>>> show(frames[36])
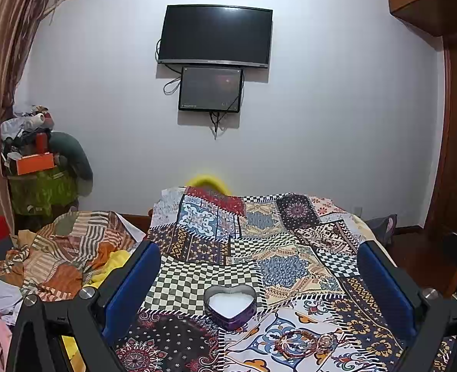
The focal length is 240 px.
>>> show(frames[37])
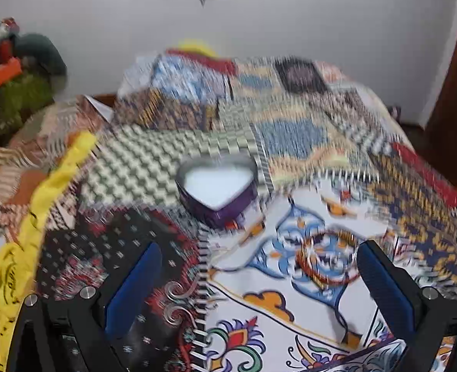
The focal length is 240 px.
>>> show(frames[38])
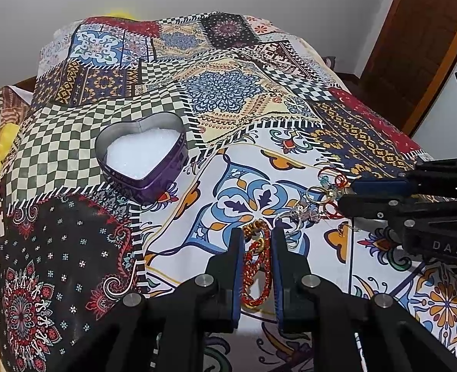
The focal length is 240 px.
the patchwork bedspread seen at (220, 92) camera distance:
0.34 m
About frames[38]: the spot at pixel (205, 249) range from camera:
0.16 m
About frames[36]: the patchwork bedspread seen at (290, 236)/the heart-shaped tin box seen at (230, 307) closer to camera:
the heart-shaped tin box
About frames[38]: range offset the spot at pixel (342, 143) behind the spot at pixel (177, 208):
0.06 m
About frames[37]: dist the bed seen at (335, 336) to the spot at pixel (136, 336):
0.15 m
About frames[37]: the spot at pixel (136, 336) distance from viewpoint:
0.16 m
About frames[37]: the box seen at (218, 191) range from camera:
0.27 m
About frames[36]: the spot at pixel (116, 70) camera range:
1.41 m
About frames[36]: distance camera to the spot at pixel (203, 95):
1.42 m
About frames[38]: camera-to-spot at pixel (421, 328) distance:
0.04 m
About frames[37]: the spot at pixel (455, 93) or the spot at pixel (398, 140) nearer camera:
the spot at pixel (398, 140)
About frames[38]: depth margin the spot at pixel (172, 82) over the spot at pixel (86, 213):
0.17 m
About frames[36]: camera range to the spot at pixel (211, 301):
0.42 m
